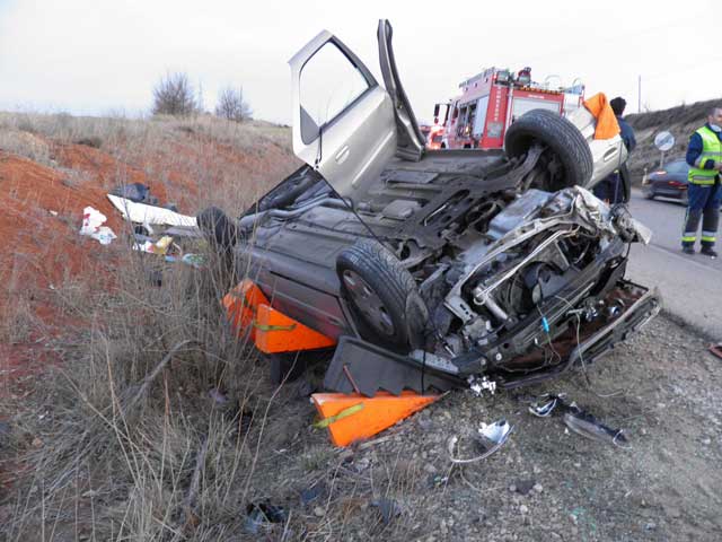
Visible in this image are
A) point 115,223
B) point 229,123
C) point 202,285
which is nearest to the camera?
point 202,285

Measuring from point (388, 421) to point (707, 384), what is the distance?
177 cm

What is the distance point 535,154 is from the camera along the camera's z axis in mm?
3264

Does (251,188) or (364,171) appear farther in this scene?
(251,188)

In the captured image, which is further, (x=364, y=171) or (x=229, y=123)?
(x=229, y=123)

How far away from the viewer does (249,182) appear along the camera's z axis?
6070 millimetres

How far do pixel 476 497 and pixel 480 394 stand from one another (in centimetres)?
69

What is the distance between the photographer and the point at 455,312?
8.68 feet

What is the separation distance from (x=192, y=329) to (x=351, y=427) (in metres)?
1.21

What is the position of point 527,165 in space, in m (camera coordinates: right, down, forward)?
(0.97, -0.62, 3.21)

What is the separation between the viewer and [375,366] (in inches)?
108

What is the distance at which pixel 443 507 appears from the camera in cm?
226

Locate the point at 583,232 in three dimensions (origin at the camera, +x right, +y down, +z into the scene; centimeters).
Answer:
(117, -21, 289)

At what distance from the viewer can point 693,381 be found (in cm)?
304

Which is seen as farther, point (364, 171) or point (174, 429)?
point (364, 171)

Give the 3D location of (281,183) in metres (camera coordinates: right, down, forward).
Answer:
(-0.74, -0.81, 5.09)

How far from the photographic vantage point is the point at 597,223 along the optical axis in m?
2.79

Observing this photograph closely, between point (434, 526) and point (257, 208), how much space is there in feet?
10.2

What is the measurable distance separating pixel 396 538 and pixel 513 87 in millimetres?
10480

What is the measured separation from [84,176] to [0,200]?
92.1 inches

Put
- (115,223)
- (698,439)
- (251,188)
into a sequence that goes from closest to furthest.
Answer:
(698,439)
(251,188)
(115,223)

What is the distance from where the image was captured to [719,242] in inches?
281

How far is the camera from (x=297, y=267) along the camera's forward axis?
331 cm
